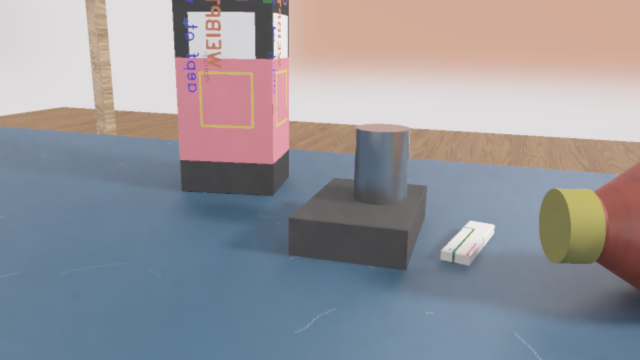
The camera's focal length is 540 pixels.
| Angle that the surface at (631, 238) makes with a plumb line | 3 degrees |
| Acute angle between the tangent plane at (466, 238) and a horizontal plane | 0 degrees |
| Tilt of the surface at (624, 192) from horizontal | 38 degrees |
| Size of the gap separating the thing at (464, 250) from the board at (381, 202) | 1.4 cm |
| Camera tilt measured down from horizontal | 14 degrees |
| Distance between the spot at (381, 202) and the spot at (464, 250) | 4.9 cm |
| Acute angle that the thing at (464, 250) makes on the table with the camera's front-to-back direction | 30 degrees |
